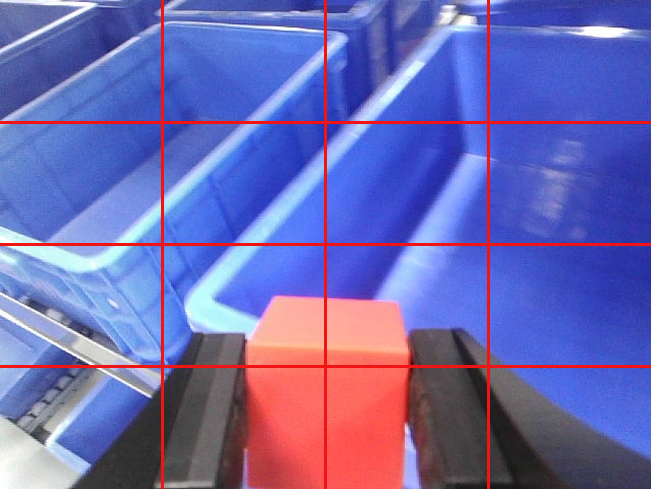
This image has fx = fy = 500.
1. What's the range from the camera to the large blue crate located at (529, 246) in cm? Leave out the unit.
54.1
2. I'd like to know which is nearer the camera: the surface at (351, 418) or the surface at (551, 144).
surface at (351, 418)
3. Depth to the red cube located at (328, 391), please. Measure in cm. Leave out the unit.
10.4
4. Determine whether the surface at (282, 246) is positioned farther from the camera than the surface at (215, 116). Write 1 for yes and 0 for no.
0
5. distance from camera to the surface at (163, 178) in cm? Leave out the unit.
73.6
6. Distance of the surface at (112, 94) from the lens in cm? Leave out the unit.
70.0
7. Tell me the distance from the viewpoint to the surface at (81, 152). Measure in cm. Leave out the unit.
67.9
